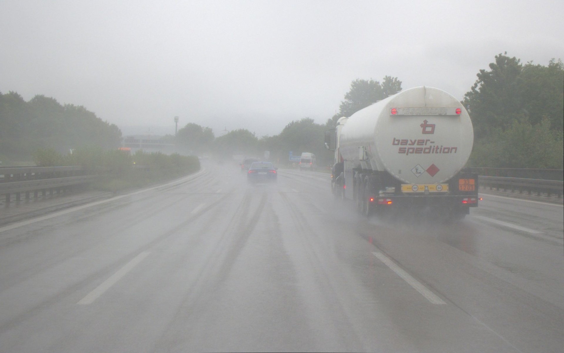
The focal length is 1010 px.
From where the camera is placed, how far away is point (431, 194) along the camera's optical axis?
2320cm

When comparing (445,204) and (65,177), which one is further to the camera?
(65,177)

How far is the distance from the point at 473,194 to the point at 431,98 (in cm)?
239

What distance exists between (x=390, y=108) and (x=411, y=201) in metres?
2.17

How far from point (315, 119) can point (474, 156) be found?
3743 mm

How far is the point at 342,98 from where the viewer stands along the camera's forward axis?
76.4ft

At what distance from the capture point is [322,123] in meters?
23.3

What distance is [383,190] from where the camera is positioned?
76.2 ft

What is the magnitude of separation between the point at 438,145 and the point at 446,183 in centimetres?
89

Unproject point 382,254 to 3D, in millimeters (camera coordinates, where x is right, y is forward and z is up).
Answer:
(2372, 23258, -1880)

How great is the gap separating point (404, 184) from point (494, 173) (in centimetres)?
207

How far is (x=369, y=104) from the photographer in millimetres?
23265

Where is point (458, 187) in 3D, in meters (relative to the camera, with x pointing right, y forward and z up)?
(4.12, 23.26, -0.33)

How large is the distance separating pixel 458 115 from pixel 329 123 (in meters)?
2.97

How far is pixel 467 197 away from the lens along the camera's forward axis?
2318cm

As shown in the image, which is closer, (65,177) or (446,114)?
(446,114)

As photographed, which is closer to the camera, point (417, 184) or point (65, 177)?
point (417, 184)

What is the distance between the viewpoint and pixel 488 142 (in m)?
23.1

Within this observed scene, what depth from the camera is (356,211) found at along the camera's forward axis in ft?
76.0

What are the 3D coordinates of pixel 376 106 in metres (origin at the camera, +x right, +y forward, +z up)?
(2.23, 23.29, 1.54)

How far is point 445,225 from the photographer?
23.2m
